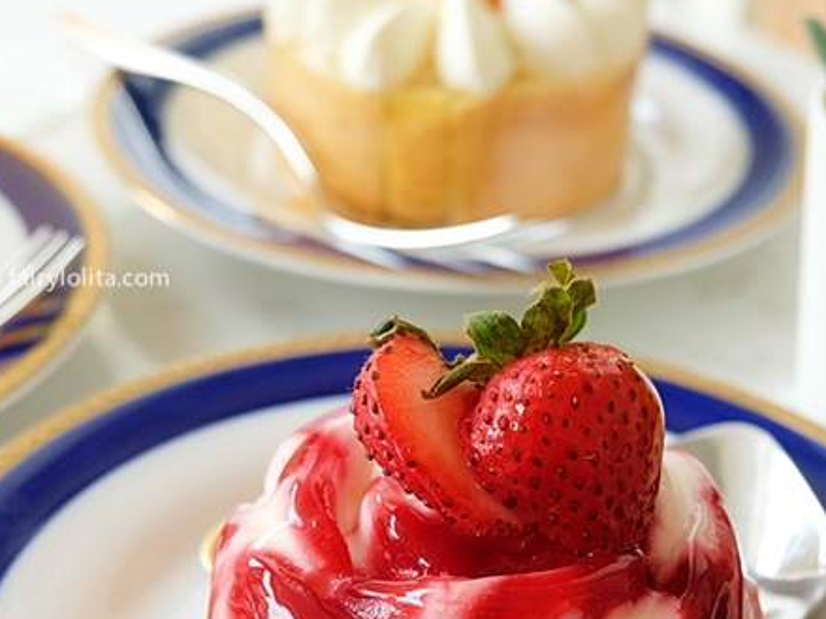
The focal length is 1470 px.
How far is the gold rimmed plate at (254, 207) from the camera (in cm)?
39.6
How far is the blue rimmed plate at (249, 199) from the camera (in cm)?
39.6
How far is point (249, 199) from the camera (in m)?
0.39
